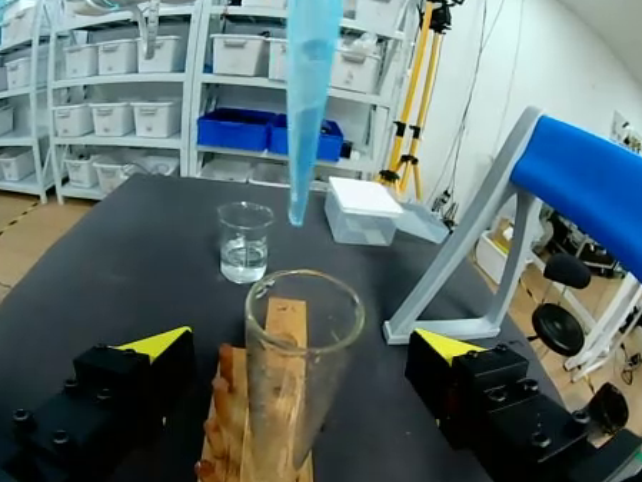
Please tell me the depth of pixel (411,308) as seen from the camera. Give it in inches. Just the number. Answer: 11.6
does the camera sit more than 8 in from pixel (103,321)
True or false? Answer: true
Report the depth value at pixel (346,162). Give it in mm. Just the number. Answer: 1772
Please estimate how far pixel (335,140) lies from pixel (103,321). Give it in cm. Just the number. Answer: 154.6
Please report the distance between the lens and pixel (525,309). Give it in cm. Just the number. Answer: 167.5
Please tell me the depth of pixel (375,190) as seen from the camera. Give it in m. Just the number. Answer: 0.532
